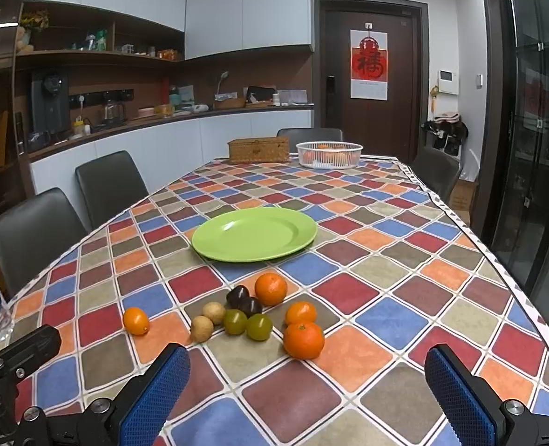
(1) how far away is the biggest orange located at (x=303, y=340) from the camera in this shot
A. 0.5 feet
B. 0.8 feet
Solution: B
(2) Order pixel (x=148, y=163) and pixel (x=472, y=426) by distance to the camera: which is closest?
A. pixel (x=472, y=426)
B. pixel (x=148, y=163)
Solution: A
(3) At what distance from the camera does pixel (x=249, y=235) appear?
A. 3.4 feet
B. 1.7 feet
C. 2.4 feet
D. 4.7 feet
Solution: B
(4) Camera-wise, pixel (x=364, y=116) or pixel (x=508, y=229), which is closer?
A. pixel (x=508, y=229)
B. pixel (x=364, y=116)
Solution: A
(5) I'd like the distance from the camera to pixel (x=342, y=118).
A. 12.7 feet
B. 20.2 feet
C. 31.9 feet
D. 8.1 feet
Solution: D
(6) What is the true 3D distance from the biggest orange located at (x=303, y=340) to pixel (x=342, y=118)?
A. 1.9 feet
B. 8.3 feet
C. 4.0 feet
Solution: B
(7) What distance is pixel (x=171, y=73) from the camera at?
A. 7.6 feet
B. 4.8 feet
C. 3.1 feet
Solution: A
